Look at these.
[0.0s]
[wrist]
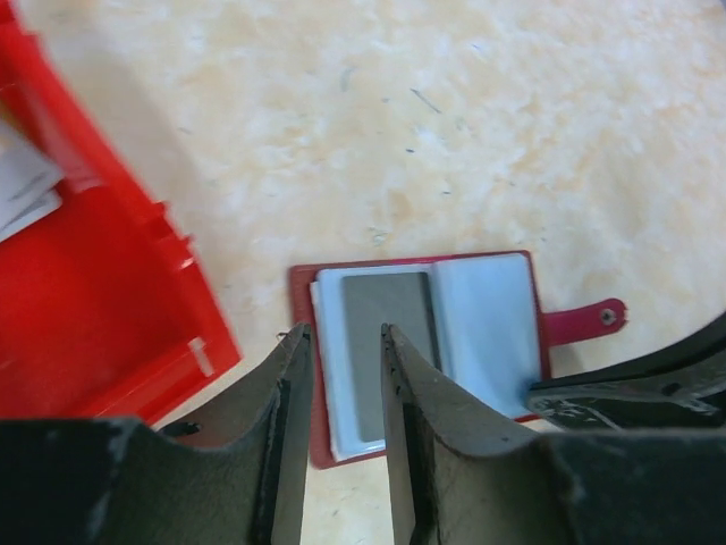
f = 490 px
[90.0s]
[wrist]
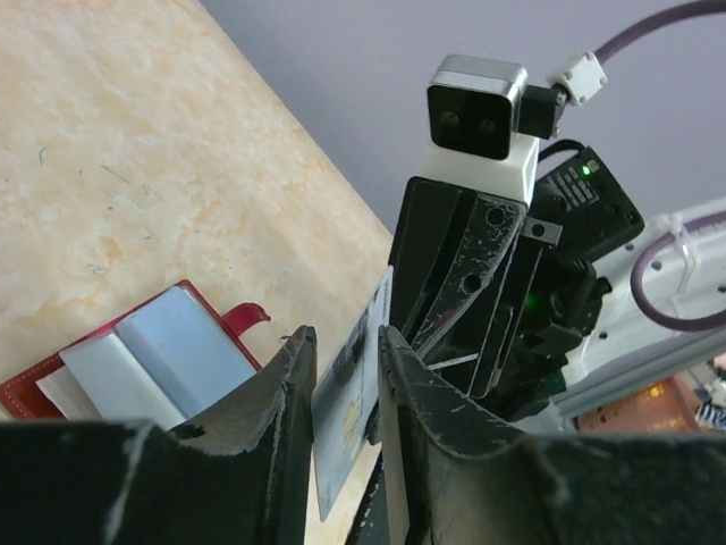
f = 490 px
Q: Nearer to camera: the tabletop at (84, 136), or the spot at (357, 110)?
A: the tabletop at (84, 136)
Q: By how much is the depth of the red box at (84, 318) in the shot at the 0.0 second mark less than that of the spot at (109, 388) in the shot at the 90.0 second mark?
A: 6.1 cm
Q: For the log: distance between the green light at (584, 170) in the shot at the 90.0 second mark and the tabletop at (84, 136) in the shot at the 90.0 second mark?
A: approx. 37.5 cm
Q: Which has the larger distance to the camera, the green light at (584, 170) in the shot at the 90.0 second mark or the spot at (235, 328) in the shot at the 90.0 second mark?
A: the spot at (235, 328) in the shot at the 90.0 second mark
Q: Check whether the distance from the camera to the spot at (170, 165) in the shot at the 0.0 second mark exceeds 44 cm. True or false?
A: false
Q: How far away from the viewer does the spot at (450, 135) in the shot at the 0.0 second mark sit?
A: approx. 31.9 cm
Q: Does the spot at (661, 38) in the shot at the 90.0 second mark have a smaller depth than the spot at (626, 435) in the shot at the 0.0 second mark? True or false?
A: false
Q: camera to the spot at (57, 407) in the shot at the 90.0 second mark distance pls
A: approx. 25.6 cm
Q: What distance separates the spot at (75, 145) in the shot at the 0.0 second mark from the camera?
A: approx. 16.1 cm
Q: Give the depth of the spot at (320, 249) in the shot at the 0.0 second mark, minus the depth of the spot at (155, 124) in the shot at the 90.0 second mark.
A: -19.9 cm
